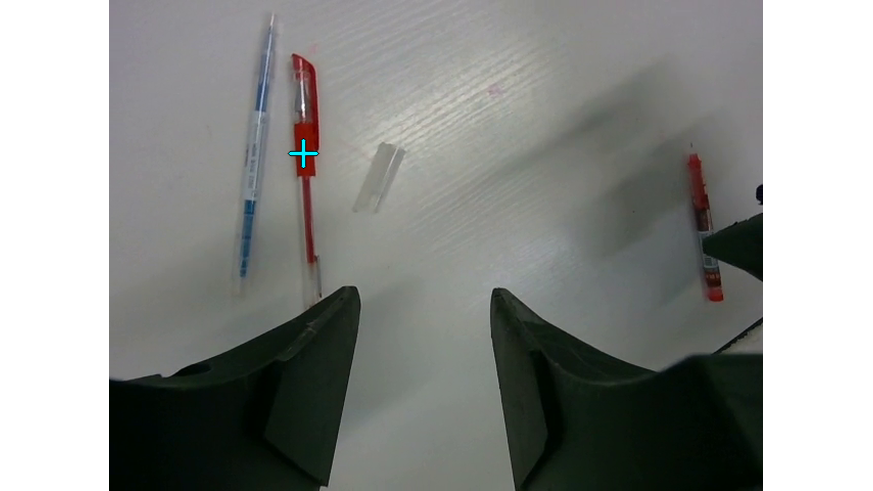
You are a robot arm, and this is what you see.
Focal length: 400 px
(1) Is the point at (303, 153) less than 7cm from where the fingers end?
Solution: No
